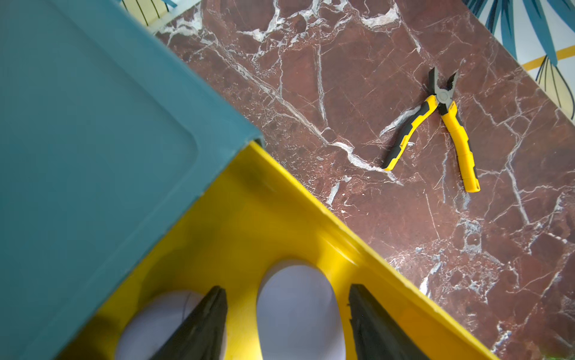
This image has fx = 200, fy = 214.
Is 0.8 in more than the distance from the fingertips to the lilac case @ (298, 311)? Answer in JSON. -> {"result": true}
